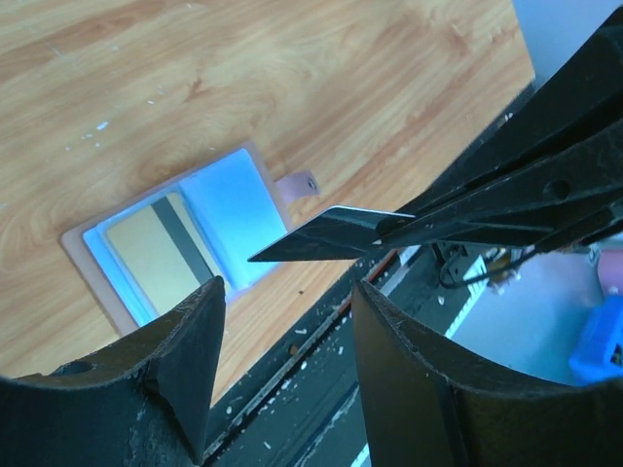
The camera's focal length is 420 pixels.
Question: Depth estimate for the spot at pixel (331, 88), please. Round it.
Answer: 39 centimetres

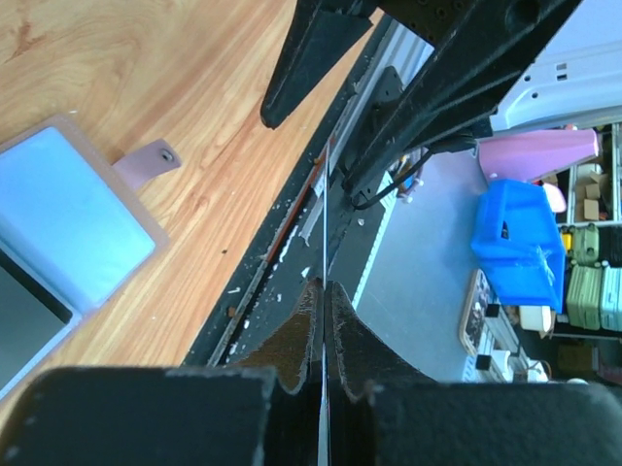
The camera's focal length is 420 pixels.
Question: Depth estimate for the spot at pixel (607, 299), please. Round it.
Answer: 342 centimetres

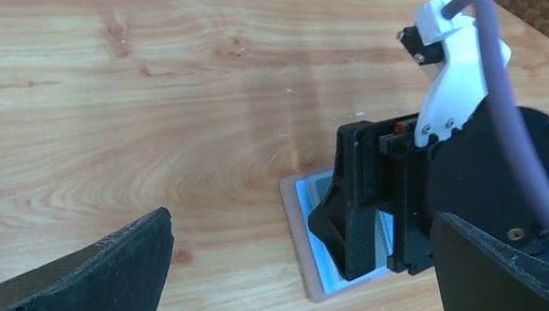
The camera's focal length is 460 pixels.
Question: Depth estimate for the spot at pixel (397, 234), please. Round it.
Answer: 27 centimetres

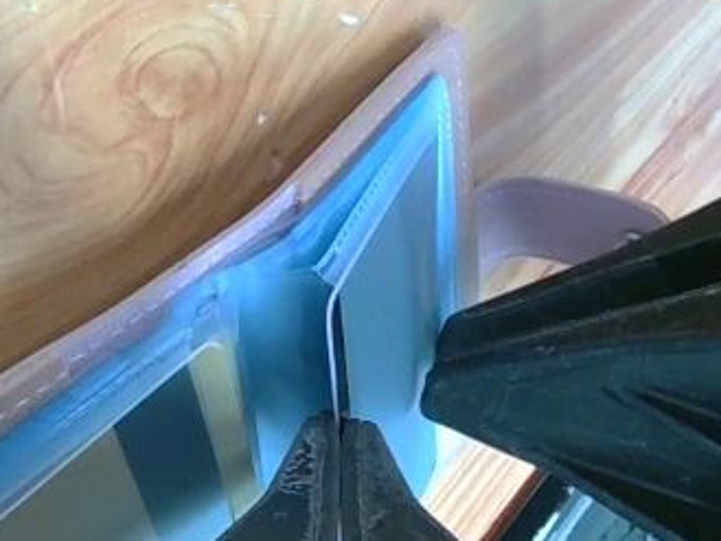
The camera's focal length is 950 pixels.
Question: Depth estimate for the spot at pixel (108, 38), please. Round it.
Answer: 12 centimetres

